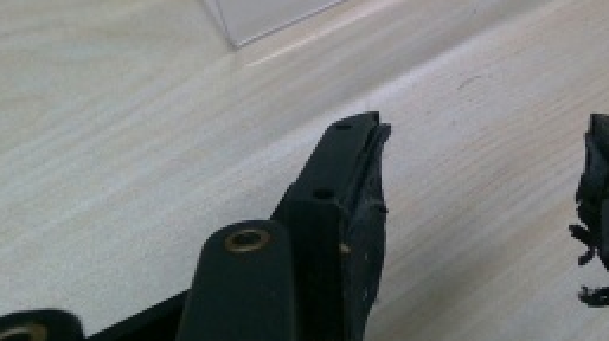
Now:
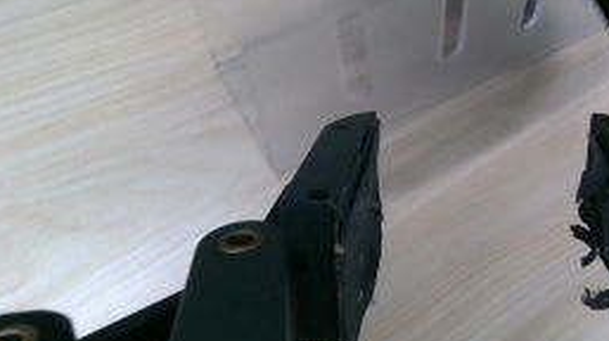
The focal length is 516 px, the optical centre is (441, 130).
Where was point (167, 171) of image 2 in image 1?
[87, 38]
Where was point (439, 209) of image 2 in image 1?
[428, 88]
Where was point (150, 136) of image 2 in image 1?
out of view
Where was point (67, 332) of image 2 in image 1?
on the gripper
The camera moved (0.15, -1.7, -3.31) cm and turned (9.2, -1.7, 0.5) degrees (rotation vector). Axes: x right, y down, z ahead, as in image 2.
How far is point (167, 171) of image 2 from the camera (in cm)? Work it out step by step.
Same point in image 1: (87, 38)
Lens distortion: small
Without the rotation = (87, 38) rotated by (-9.2, 1.7, -0.5) degrees = (114, 126)
Parallax in x = 114 - 167 = -53 px
Pixels from centre = 114 - 441 = -327 px
Depth = (focal length * move right - pixels from centre * move ahead) / parallax = (516 * 0.15 - (-327) * (-3.31)) / (-53) = (77.4 - 1082.37) / (-53) = -1004.97 / (-53) = 19.0 cm
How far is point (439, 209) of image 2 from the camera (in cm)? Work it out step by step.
Same point in image 1: (428, 88)
Lens distortion: small
Without the rotation = (428, 88) rotated by (-9.2, 1.7, -0.5) degrees = (443, 171)
Parallax in y = 171 - 209 = -38 px
Pixels from centre = 171 - 130 = 41 px
Depth = (focal length * move down - pixels from centre * move ahead) / parallax = (516 * (-1.7) - 41 * (-3.31)) / (-38) = (-877.2 - (-135.71)) / (-38) = -741.49 / (-38) = 19.5 cm
